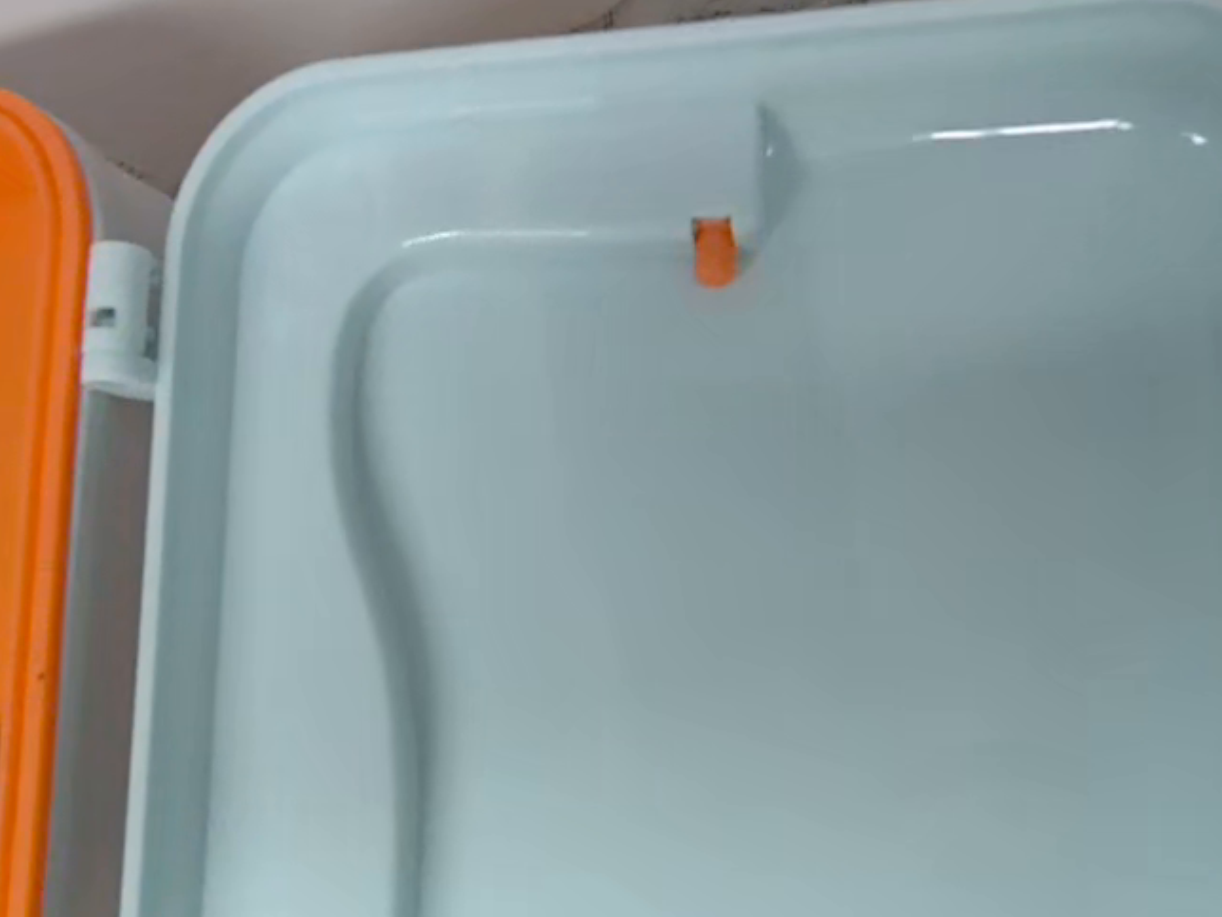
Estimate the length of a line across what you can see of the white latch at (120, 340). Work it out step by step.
Actual size ≈ 2.1 cm
Edges: (120, 242), (120, 395)
Apparent size = 395 − 242 = 153 px
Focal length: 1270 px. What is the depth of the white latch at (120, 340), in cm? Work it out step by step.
Distance = focal length × actual size ÷ apparent size = 1270 × 2.1 ÷ 153 = 17.4 cm
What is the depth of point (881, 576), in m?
0.177
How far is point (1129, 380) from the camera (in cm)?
17.1
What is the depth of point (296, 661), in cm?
18.8
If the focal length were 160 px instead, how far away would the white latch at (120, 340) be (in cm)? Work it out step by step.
Distance = focal length × actual size ÷ apparent size = 160 × 2.1 ÷ 153 = 2.2 cm
